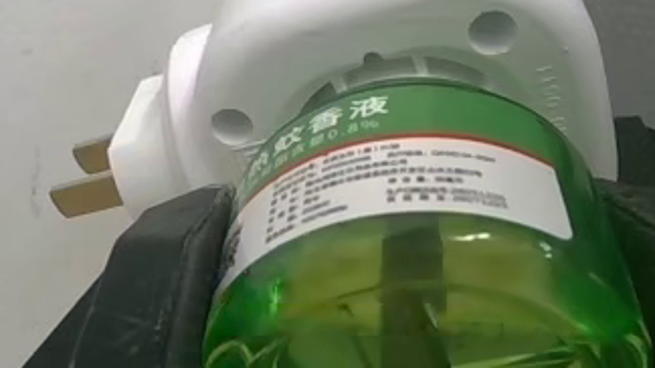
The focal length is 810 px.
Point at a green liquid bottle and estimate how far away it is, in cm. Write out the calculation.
Position in the image: (425, 348)
Edge pixels: (217, 301), (635, 301)
Size in pixels = 635 − 217 = 418 px
Real size ≈ 3.8 cm
Depth = focal length × real size ÷ size in pixels = 810 × 3.8 ÷ 418 = 7.4 cm
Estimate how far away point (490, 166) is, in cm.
7.4
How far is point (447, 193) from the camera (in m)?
0.07
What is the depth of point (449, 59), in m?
0.09
